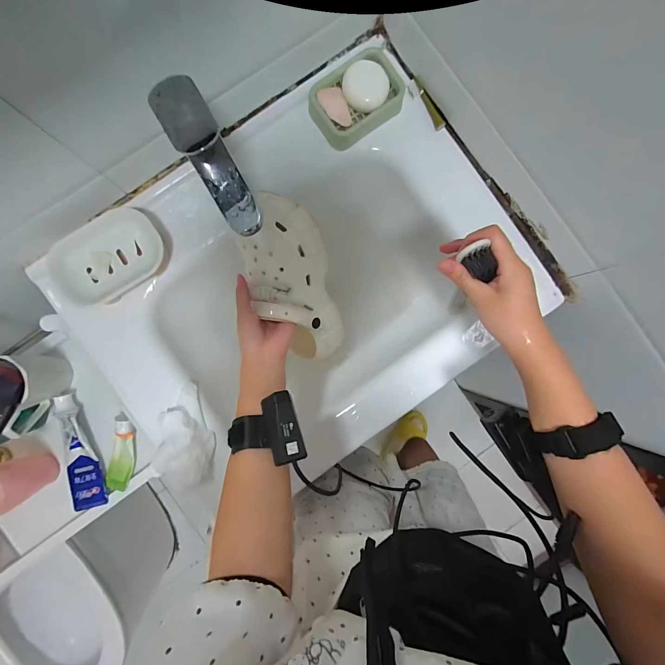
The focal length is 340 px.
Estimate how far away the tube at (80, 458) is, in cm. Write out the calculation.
Endpoints: (68, 391), (92, 508)
Actual size ~ 19.6 cm
Apparent size = sqrt((92 - 68)**2 + (508 - 391)**2) = 119 px
Depth = focal length * actual size / apparent size = 340 * 19.6 / 119 = 56.0 cm
